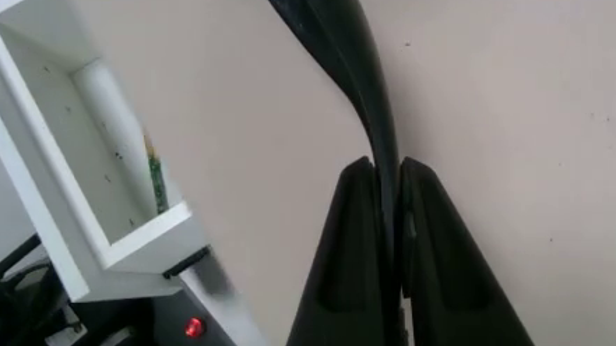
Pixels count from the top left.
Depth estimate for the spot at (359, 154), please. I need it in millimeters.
Looks like 137 millimeters.
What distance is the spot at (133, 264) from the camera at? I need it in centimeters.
Close to 47.8 centimeters.
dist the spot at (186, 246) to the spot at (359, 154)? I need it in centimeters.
The distance is about 42.3 centimeters.
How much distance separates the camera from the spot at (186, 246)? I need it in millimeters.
The spot at (186, 246) sits about 522 millimeters away.
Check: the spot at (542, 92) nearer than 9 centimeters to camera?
Nope.
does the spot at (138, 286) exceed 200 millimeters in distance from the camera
Yep.
